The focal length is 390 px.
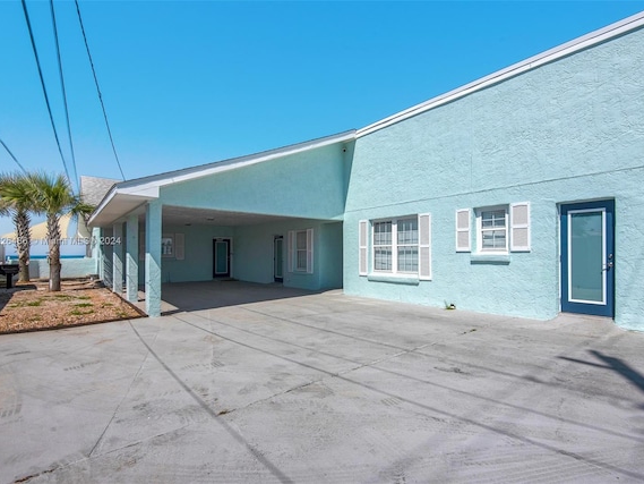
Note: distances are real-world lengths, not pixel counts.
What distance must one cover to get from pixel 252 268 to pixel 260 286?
2238 mm

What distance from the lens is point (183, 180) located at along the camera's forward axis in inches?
366

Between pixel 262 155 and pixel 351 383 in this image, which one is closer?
pixel 351 383

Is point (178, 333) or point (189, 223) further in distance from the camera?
point (189, 223)

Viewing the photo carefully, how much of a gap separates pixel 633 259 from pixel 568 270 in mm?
1123

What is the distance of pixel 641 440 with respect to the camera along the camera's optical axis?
3047mm

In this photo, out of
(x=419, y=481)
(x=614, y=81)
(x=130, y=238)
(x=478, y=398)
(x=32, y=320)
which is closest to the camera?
(x=419, y=481)

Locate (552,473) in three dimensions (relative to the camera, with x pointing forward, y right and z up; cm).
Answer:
(266, 163, -163)

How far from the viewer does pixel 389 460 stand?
9.51 ft

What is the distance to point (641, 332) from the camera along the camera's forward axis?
6.28m

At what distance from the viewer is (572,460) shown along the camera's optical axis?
2808 millimetres

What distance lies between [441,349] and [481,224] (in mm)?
4211

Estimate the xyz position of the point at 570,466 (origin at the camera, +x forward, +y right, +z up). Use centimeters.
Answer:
(273, 181, -163)

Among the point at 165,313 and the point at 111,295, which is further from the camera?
the point at 111,295

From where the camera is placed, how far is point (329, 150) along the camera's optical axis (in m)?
12.7

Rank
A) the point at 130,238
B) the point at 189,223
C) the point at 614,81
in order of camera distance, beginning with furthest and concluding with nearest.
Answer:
1. the point at 189,223
2. the point at 130,238
3. the point at 614,81

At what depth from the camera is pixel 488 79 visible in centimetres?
859

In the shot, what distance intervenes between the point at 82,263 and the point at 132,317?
17014 mm

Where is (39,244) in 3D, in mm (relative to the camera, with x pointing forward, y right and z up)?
(20432, -14459, -116)

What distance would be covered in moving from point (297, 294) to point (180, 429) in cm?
1000

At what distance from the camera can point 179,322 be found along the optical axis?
8.70 metres

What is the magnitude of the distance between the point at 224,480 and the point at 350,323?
5.56m

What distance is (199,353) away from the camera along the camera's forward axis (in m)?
6.14
